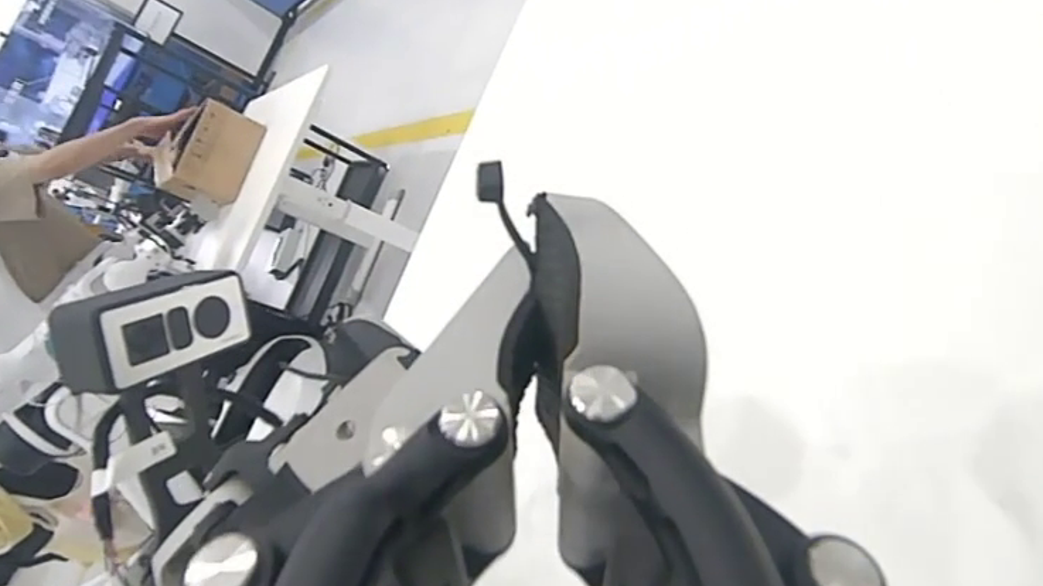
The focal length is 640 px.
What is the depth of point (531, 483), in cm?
40.2
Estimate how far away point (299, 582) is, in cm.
6.5
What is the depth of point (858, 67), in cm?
34.6
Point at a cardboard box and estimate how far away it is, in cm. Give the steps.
Position in the image: (204, 163)
Opposite edges: (185, 198), (227, 107)
Span in pixels = sqrt((227 - 185)**2 + (198 - 107)**2) = 100 px
Real span ~ 26.2 cm
Distance = focal length * real span / span in pixels = 640 * 26.2 / 100 = 167.7 cm
